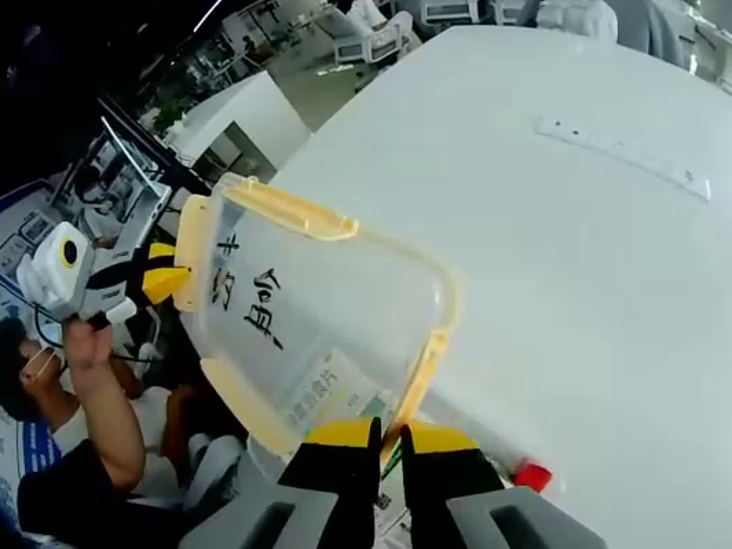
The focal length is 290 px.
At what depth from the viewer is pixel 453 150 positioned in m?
0.282

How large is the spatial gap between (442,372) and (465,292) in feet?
0.200

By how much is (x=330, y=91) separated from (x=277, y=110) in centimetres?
107.7

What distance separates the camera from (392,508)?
0.147m

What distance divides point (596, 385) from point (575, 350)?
0.029m

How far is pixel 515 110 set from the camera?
27.6 cm

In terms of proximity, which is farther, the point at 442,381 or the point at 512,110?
the point at 512,110

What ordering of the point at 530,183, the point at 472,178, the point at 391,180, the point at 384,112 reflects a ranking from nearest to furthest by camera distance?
the point at 530,183, the point at 472,178, the point at 391,180, the point at 384,112

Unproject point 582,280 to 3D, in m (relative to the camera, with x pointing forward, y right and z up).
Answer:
(0.167, 0.155, -0.002)

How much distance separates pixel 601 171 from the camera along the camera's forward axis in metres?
0.194

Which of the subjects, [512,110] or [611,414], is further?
[512,110]

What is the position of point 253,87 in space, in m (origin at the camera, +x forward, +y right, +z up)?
(1.389, -0.687, 1.121)

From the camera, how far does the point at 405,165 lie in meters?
0.300

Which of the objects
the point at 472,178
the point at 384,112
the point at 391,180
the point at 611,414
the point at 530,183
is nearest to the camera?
the point at 611,414

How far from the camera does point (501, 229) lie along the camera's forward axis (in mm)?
216

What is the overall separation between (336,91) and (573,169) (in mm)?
2667

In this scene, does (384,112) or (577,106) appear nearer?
(577,106)

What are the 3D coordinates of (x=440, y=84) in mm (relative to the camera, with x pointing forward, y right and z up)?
(366, 107, 292)

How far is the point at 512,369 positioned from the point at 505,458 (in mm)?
60

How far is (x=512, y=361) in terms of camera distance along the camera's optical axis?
168 mm

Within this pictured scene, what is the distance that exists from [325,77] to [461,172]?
320.2 centimetres

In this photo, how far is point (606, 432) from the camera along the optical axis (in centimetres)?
11.5

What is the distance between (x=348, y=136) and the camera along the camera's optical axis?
1.255ft
